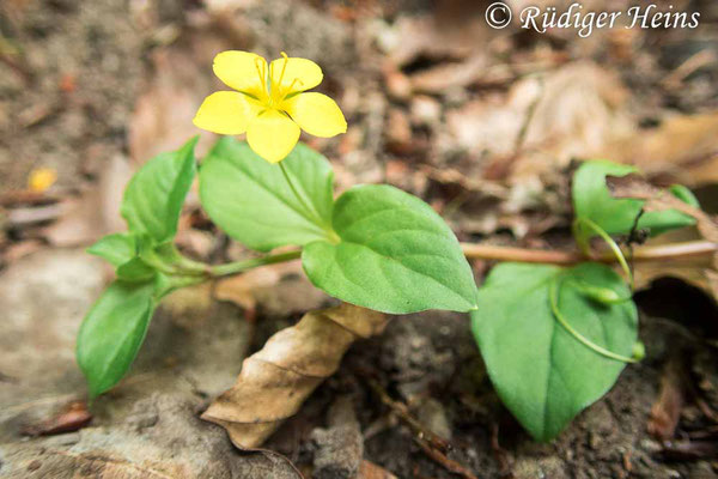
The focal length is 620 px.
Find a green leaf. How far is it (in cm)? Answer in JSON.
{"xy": [547, 345], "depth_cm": 5.7}
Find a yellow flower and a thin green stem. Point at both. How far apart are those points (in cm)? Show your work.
Yellow flower: at (269, 103), depth ≈ 5.4 cm
Thin green stem: at (251, 264), depth ≈ 6.2 cm
Offset in the image plane ≈ 1.5 cm
Depth offset = 6.2 - 5.4 = 0.8 cm
Straight-line distance = sqrt(offset in the image plane^2 + depth offset^2) = sqrt(1.5^2 + 0.8^2) = 1.7 cm
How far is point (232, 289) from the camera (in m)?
0.07
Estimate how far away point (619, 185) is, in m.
0.06
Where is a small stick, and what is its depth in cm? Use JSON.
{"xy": [408, 417], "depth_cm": 5.9}
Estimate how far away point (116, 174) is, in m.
0.09
